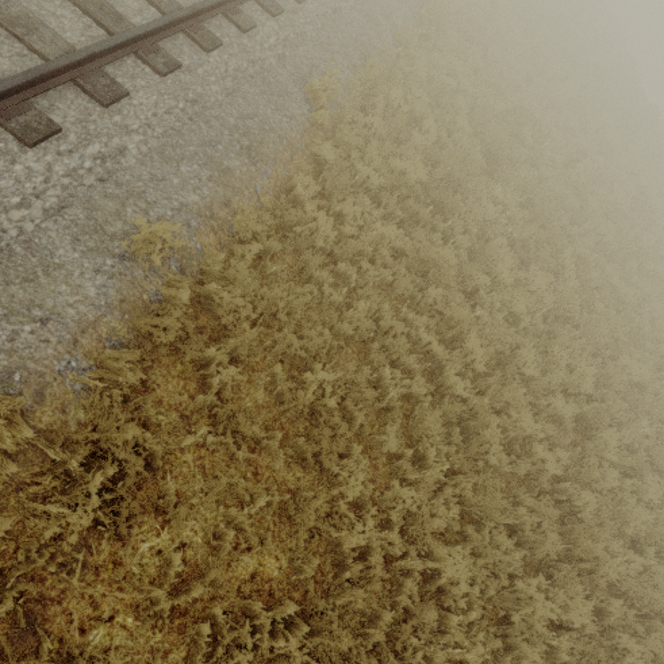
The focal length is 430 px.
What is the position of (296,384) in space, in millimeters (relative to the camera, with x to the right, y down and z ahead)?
(-458, 680, 5394)

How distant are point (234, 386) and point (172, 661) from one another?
2626 mm

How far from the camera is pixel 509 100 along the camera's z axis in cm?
1295

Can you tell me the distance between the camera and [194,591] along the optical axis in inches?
141

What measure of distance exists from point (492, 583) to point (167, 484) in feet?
13.8

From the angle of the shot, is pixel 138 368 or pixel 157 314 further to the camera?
pixel 157 314

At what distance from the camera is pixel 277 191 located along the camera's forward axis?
21.6 ft

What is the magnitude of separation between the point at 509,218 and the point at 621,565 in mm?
7405

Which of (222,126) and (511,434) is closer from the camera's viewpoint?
(222,126)

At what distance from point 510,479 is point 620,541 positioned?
86.4 inches

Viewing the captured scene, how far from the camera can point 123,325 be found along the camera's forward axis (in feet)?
13.8

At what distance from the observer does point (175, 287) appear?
4703 millimetres

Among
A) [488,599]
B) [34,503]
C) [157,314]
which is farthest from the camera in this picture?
[488,599]

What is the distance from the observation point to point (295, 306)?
217 inches

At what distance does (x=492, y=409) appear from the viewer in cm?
705

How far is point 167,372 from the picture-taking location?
4.57m

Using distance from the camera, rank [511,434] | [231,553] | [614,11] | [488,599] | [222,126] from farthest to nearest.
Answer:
[614,11]
[511,434]
[222,126]
[488,599]
[231,553]

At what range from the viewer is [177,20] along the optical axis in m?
5.96

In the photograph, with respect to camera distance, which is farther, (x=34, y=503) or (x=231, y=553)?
(x=231, y=553)

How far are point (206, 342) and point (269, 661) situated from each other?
328cm

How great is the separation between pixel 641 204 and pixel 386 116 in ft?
36.6

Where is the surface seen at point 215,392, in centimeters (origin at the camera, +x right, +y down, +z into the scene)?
(-128, 68, 465)

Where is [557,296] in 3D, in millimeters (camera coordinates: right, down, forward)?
(4700, -699, 9314)
